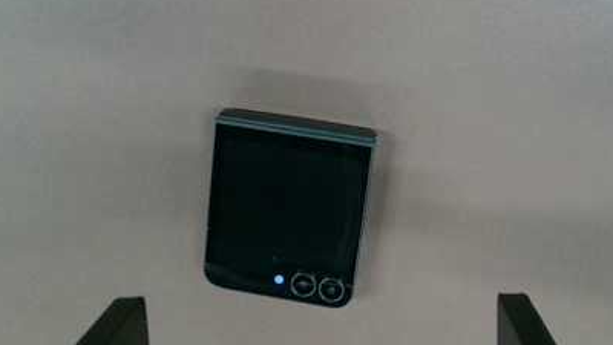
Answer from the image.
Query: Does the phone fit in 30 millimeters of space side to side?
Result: no
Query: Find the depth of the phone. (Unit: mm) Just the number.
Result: 262
